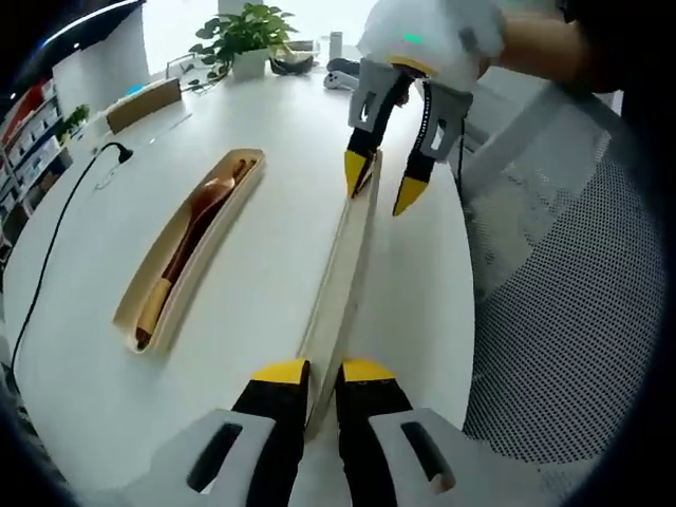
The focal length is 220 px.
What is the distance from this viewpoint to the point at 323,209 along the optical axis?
0.701 ft

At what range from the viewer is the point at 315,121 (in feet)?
1.117

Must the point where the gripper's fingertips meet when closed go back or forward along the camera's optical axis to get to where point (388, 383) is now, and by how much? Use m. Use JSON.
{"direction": "back", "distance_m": 0.051}

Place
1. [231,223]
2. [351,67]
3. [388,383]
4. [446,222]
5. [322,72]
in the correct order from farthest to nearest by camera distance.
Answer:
1. [322,72]
2. [351,67]
3. [446,222]
4. [231,223]
5. [388,383]

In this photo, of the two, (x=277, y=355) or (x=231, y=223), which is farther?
(x=231, y=223)

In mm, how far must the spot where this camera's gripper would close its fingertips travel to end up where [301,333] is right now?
27

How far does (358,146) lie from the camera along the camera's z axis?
176mm

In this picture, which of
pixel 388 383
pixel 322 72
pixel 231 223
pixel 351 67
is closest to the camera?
pixel 388 383

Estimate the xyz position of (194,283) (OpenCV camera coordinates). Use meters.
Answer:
(-0.108, 0.022, 0.155)

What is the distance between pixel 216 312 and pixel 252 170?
5.73 inches

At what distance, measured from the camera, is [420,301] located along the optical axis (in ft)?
0.545

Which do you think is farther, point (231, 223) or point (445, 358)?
point (231, 223)

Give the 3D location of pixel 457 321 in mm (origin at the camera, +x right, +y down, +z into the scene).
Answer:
(106, 54, 157)

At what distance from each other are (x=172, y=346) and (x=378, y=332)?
15.4 centimetres

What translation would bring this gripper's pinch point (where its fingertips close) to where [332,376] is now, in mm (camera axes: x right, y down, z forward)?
(4, 8, -27)

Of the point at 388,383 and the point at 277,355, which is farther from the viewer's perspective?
the point at 277,355

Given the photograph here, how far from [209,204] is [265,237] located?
0.064 m

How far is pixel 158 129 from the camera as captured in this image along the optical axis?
0.355m

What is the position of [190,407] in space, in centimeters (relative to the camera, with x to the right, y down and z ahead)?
(-9.5, 10.3, 10.3)

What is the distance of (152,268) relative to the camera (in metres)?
0.145

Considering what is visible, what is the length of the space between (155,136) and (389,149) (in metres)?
0.491

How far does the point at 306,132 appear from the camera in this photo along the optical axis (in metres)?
0.311

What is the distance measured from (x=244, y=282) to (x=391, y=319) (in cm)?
11.4

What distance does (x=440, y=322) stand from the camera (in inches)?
6.16

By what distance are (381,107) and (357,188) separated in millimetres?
81

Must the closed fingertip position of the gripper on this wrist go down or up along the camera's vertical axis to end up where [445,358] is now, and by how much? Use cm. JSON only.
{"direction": "down", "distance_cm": 2.7}

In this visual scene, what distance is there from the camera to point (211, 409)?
106 millimetres
